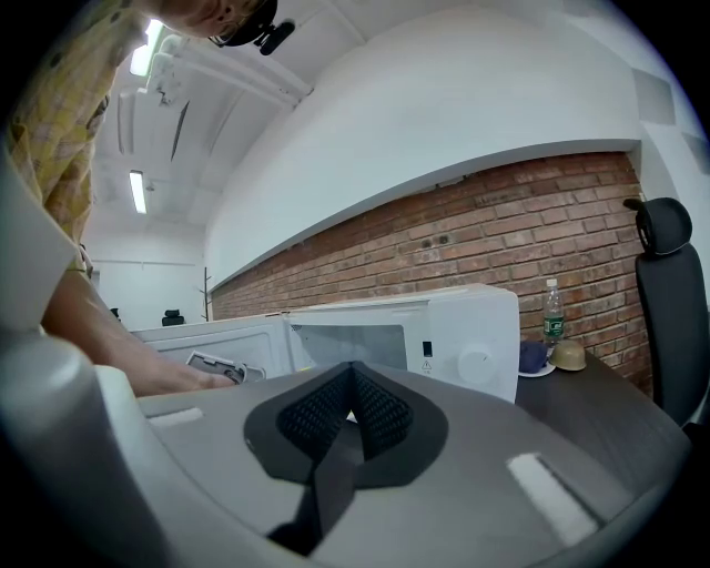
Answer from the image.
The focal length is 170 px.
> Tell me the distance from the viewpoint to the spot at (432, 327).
The spot at (432, 327) lies at roughly 0.179 m from the camera.
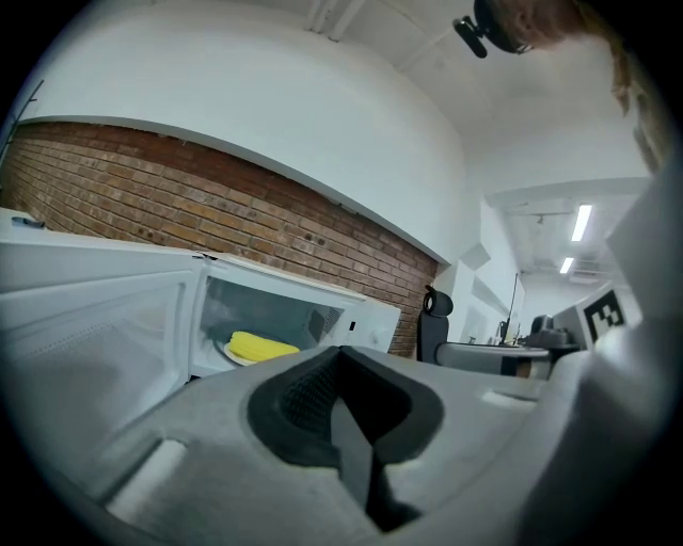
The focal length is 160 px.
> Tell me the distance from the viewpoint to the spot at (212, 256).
The spot at (212, 256) lies at roughly 0.221 m from the camera.
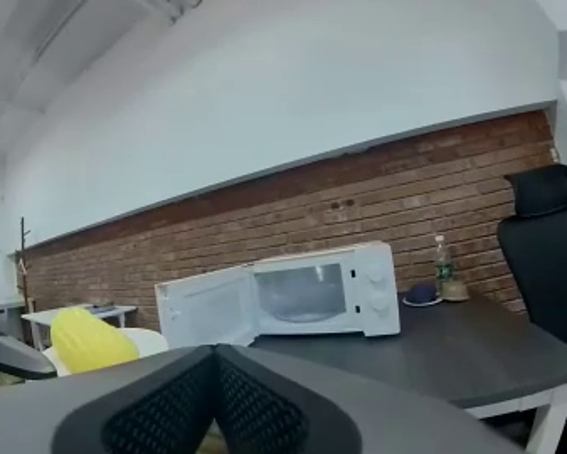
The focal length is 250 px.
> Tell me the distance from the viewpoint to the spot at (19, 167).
The spot at (19, 167) lies at roughly 2.252 m from the camera.
